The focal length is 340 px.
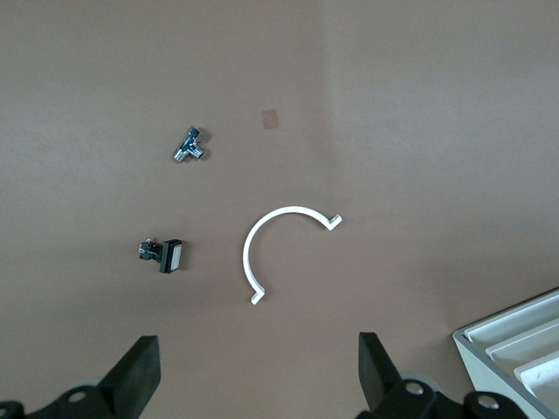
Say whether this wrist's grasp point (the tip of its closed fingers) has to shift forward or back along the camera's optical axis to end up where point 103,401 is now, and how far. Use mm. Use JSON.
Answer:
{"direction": "back", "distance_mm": 61}

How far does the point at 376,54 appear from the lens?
0.530 m

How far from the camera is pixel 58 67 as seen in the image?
20.54 inches

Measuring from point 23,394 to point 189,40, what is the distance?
0.647m

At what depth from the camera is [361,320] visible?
57.3 cm

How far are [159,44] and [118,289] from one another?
0.400 metres

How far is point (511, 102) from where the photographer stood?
0.541 metres

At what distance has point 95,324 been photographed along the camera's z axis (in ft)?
1.849

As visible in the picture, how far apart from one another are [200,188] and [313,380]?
0.379 meters

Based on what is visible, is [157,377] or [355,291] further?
[355,291]

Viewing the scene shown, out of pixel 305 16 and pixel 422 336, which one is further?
pixel 422 336

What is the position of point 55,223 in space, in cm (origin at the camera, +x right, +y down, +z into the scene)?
(-36.9, 1.6, 54.6)

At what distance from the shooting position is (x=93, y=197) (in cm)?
54.3

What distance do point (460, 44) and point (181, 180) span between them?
49.5 centimetres

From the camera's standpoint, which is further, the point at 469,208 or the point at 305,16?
the point at 469,208

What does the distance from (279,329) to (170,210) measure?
268mm

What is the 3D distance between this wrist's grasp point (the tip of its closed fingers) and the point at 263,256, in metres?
0.394

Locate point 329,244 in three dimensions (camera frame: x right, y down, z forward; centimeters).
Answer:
(7.8, 5.2, 55.8)

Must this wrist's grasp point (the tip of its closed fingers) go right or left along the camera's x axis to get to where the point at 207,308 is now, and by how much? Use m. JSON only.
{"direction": "left", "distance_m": 0.115}

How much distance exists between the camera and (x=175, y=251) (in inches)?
21.07

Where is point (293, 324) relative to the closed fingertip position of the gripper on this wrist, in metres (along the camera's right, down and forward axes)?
(0.030, 0.125, 0.407)

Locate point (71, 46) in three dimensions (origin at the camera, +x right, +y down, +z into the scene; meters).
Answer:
(-0.327, -0.258, 0.519)

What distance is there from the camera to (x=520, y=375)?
1.403 feet

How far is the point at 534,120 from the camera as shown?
1.788 feet

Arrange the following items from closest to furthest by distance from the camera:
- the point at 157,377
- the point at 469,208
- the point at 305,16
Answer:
the point at 157,377
the point at 305,16
the point at 469,208

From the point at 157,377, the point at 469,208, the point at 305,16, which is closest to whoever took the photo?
the point at 157,377

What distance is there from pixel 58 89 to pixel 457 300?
0.736 meters
